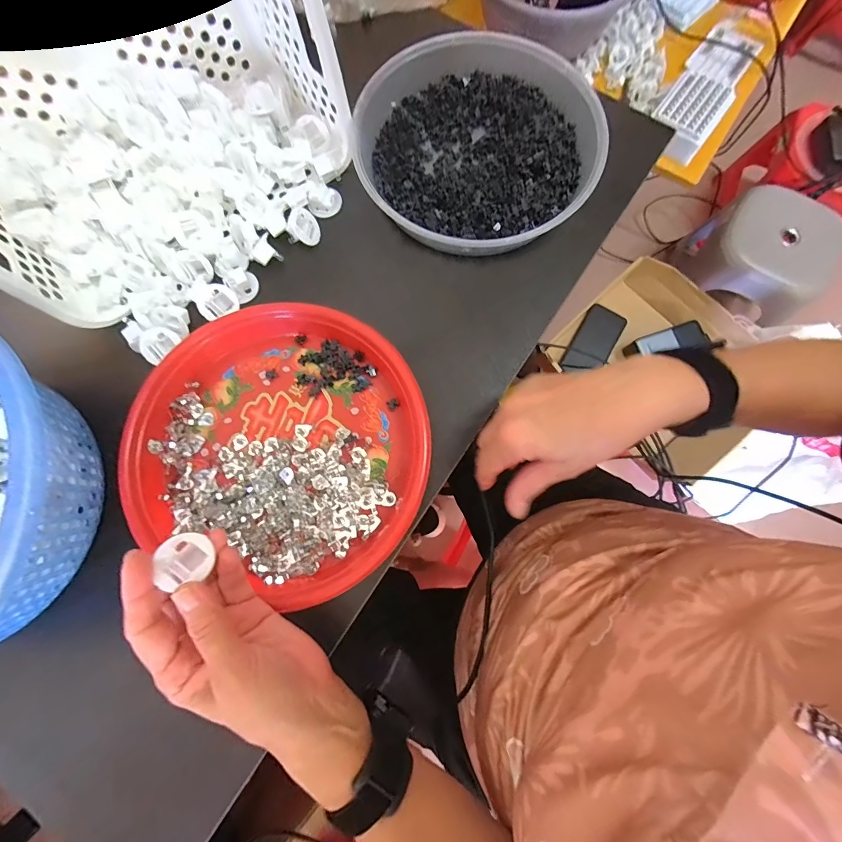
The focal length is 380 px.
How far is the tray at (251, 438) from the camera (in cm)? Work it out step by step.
Opposite edges: (117, 458), (430, 458)
Physical span: about 26.0 cm
Apparent span = 430 - 117 = 313 px
Distance = focal length * physical span / apparent span = 380 * 26.0 / 313 = 31.6 cm
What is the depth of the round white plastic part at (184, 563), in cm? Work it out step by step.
Opposite edges: (152, 561), (215, 561)
Physical span: about 3.8 cm
Apparent span = 215 - 152 = 63 px
Distance = focal length * physical span / apparent span = 380 * 3.8 / 63 = 22.9 cm
